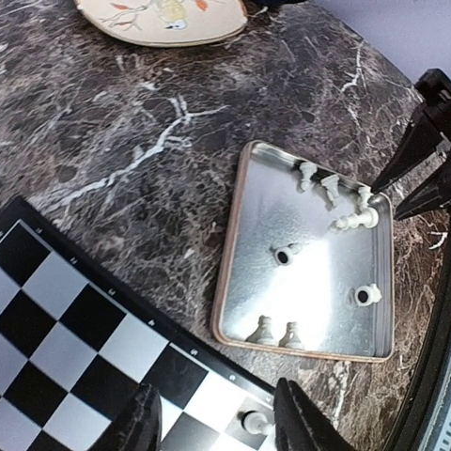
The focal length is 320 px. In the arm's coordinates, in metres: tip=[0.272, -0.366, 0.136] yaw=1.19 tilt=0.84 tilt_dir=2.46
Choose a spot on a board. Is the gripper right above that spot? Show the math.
Board: at (38, 347)
Where the gripper would land: (164, 372)
Error right in the image ≈ -0.080 m
Error up in the image ≈ 0.010 m
Image right, in the arm's axes = (cos(yaw), sin(yaw)) = (cos(1.19), sin(1.19)) = (0.372, 0.928)
Image up, in the arm's axes = (-sin(yaw), cos(yaw)) = (-0.928, 0.372)
Move = error right · image right + error up · image up = -0.080 · (0.372, 0.928) + 0.010 · (-0.928, 0.372) = (-0.039, -0.071) m
Goal = tip + move = (0.272, -0.366) + (-0.039, -0.071) = (0.233, -0.437) m
Length of the move = √((-0.039)² + (-0.071)²) = 0.081 m
Lined up (within 0.02 m)? 0.081 ≥ 0.02, so no
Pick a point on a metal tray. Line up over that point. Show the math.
Metal tray: at (309, 291)
Where the gripper would land: (164, 372)
Error right in the image ≈ 0.119 m
Error up in the image ≈ 0.057 m
Image right, in the arm's axes = (cos(yaw), sin(yaw)) = (cos(1.19), sin(1.19)) = (0.372, 0.928)
Image up, in the arm's axes = (-sin(yaw), cos(yaw)) = (-0.928, 0.372)
Move = error right · image right + error up · image up = 0.119 · (0.372, 0.928) + 0.057 · (-0.928, 0.372) = (-0.009, 0.132) m
Goal = tip + move = (0.272, -0.366) + (-0.009, 0.132) = (0.263, -0.234) m
Length of the move = √((-0.009)² + 0.132²) = 0.132 m
Lined up already (within 0.02 m)? 0.132 ≥ 0.02, so no
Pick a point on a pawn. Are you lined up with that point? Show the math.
Pawn: at (290, 340)
Where the gripper would land: (164, 372)
Error right in the image ≈ 0.094 m
Error up in the image ≈ 0.019 m
Image right, in the arm's axes = (cos(yaw), sin(yaw)) = (cos(1.19), sin(1.19)) = (0.372, 0.928)
Image up, in the arm's axes = (-sin(yaw), cos(yaw)) = (-0.928, 0.372)
Move = error right · image right + error up · image up = 0.094 · (0.372, 0.928) + 0.019 · (-0.928, 0.372) = (0.017, 0.094) m
Goal = tip + move = (0.272, -0.366) + (0.017, 0.094) = (0.289, -0.272) m
Length of the move = √(0.017² + 0.094²) = 0.096 m
Lined up (within 0.02 m)? 0.096 ≥ 0.02, so no
